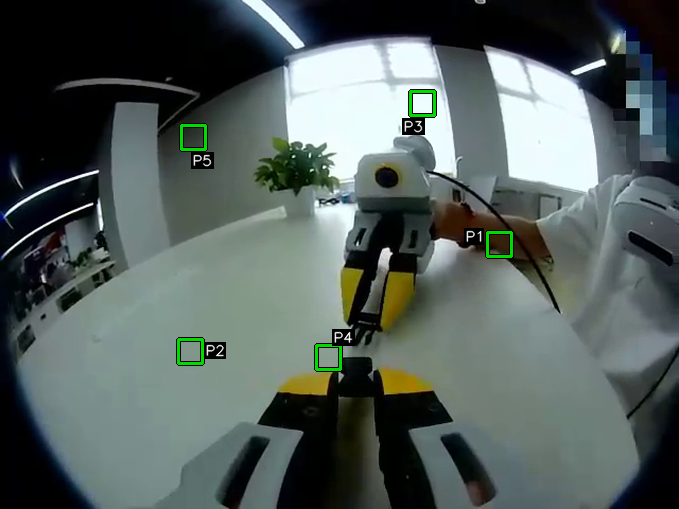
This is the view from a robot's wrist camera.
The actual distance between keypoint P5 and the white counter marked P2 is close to 3330mm.
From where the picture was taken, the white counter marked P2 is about 154mm away.
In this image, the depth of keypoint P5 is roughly 2127mm.
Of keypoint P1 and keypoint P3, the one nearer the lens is keypoint P1.
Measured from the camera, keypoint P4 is 148mm away.
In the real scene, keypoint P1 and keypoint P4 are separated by 297mm, point to point.
